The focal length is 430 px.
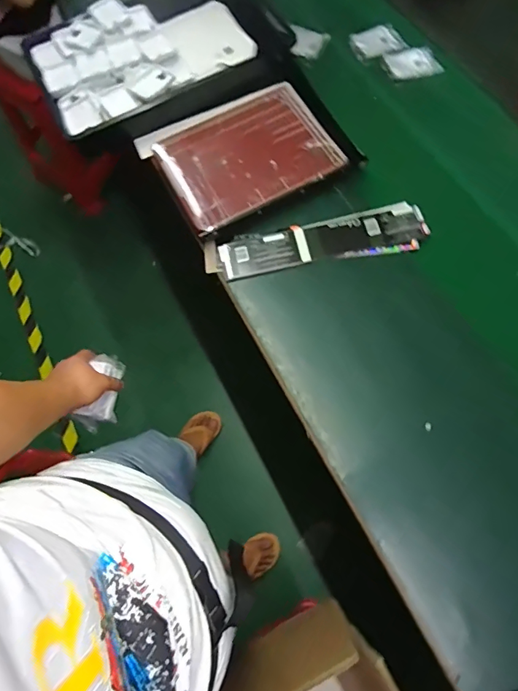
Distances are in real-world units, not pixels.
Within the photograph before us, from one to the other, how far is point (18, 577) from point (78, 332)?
1652mm

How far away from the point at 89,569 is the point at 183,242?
1.558 m

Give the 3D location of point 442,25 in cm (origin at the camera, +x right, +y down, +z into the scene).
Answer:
(50.0, -87.1, 116.7)

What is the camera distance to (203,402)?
5.448 ft

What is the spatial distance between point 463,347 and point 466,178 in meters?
0.362

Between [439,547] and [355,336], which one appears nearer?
[439,547]

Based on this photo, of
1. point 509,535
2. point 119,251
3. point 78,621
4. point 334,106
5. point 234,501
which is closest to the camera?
point 78,621

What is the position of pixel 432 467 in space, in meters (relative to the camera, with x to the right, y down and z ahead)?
(0.372, 0.262, 0.927)

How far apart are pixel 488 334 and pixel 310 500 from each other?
0.753 metres

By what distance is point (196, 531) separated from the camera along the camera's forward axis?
0.467 meters

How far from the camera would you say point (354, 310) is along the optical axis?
101.5cm

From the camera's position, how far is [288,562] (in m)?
1.317

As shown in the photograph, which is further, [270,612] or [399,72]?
[270,612]

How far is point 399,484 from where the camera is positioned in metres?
0.949

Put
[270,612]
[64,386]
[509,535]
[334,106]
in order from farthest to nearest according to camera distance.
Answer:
[270,612], [334,106], [509,535], [64,386]

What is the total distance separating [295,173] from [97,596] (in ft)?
2.567

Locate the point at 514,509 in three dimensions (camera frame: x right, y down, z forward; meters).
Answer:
(0.476, 0.304, 0.805)

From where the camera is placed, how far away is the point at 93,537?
13.21 inches

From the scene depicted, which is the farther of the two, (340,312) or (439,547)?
(340,312)

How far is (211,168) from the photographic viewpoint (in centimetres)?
86.9

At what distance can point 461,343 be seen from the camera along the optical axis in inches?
37.27

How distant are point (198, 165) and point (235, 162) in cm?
7.8

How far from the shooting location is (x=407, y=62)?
995mm
